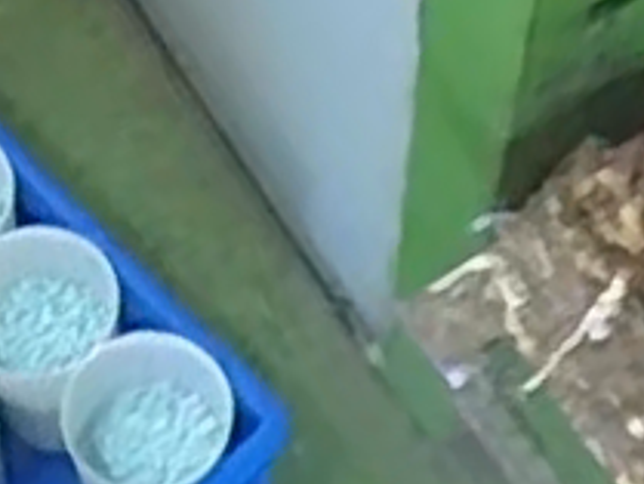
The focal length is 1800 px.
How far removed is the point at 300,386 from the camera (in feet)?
2.69

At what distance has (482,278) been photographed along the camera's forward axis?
503 millimetres

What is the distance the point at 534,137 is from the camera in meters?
0.54

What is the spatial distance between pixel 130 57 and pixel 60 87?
0.04 m

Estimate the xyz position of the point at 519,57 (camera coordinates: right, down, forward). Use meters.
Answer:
(0.054, -0.051, 0.492)

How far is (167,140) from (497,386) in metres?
0.41

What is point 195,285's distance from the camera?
2.789 ft

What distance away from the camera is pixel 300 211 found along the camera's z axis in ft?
2.78

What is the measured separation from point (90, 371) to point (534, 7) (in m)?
0.30

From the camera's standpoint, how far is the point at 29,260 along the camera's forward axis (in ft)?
2.44

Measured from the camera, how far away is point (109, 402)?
0.72 metres

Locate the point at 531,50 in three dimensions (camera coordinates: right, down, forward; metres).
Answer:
(0.057, -0.052, 0.489)

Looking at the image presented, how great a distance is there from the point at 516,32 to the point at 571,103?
0.212ft

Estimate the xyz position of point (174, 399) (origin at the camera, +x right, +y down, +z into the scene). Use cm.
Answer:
(-5.9, 6.3, 72.8)

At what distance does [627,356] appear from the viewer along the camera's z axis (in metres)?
0.49

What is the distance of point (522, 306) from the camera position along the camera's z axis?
501mm
